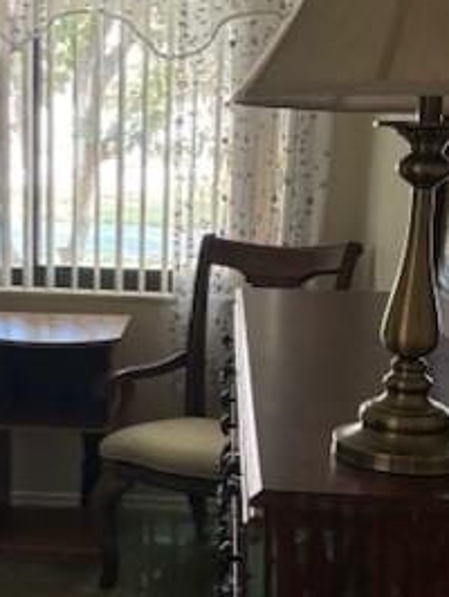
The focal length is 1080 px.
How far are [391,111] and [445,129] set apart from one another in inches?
10.9

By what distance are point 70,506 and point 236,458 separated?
8.25 ft

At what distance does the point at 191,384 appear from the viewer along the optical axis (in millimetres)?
3526

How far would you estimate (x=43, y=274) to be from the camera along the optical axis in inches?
152

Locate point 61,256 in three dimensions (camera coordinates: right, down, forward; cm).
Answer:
(-58, -15, 385)

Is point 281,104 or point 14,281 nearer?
point 281,104

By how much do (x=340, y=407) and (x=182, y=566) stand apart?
2.20 meters

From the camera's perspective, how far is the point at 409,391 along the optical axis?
116 cm

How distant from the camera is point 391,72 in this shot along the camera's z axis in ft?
3.20

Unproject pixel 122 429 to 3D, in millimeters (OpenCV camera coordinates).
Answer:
(-325, 418, 3404)

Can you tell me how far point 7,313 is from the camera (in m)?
3.80

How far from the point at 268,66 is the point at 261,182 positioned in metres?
2.69

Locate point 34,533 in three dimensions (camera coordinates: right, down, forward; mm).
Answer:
(-644, 796, 3602)

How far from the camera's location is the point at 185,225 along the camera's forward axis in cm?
374

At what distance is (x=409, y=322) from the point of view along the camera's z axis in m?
1.16

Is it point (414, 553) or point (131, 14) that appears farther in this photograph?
point (131, 14)

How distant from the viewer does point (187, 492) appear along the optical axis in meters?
3.15

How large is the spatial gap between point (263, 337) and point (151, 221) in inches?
78.8

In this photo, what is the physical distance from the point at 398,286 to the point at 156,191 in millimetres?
2660

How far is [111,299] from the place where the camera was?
384 centimetres
